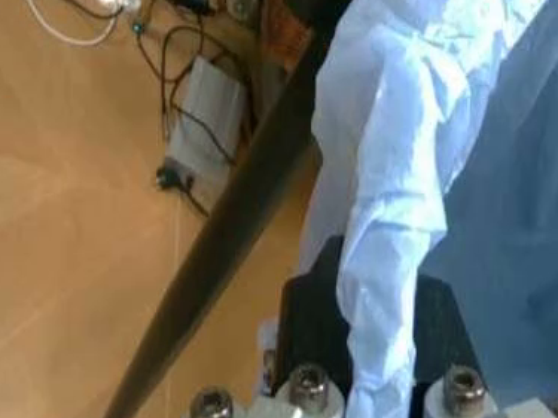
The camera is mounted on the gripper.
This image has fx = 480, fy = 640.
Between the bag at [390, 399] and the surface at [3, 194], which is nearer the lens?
the bag at [390, 399]

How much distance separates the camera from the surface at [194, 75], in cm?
around 117.5 cm

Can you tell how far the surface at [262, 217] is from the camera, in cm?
around 43.4 cm

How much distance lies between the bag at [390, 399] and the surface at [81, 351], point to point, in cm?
around 85.8 cm

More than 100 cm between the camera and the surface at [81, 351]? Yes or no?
no

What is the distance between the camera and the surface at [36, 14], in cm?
around 110.1 cm

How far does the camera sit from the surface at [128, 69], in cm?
around 115.8 cm

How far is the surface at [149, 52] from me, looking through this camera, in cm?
around 120.7 cm

